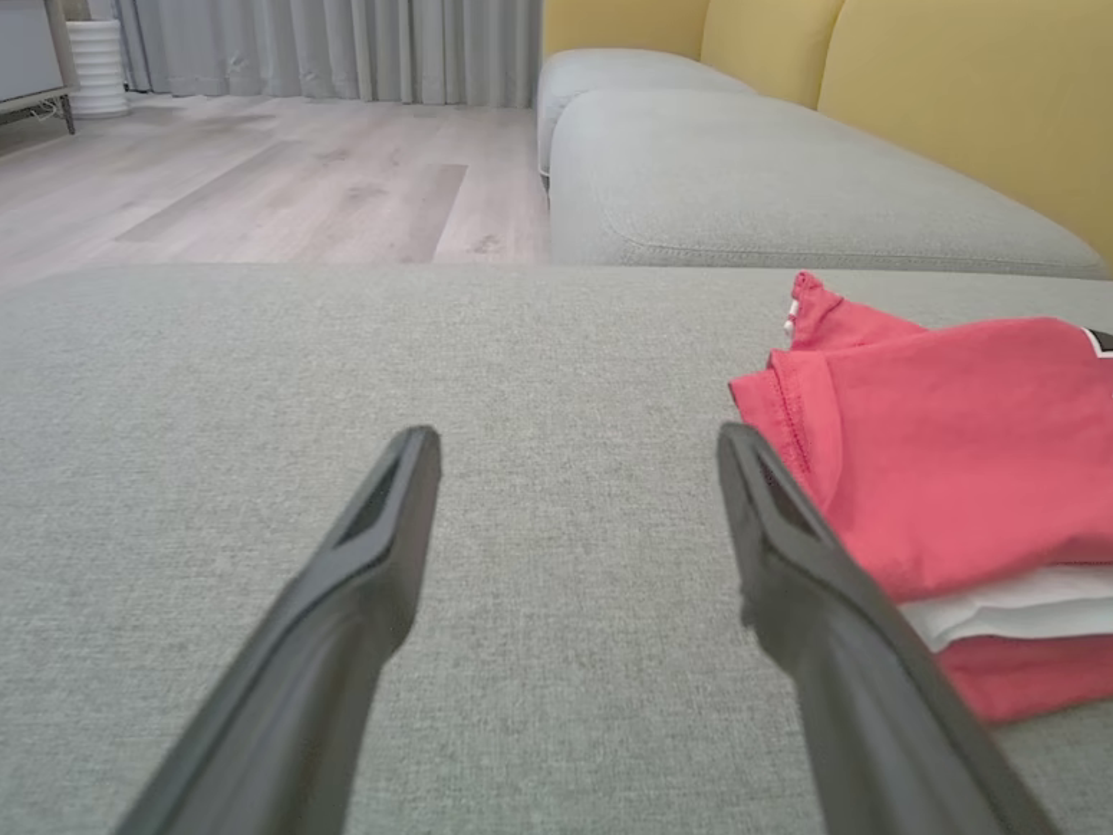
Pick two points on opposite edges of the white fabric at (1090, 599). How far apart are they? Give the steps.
Actual size ~ 1.8 cm
Opposite edges: (1087, 565), (1093, 634)
Size in the image = sqrt((1093 - 1087)**2 + (634 - 565)**2) = 69 px
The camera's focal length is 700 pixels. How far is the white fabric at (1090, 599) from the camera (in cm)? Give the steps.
Depth = focal length * actual size / size in the image = 700 * 1.8 / 69 = 18.3 cm
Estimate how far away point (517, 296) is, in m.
0.41
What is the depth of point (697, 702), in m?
0.19
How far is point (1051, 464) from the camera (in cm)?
22.9
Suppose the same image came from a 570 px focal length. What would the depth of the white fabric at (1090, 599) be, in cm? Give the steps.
Depth = focal length * actual size / size in the image = 570 * 1.8 / 69 = 14.9 cm
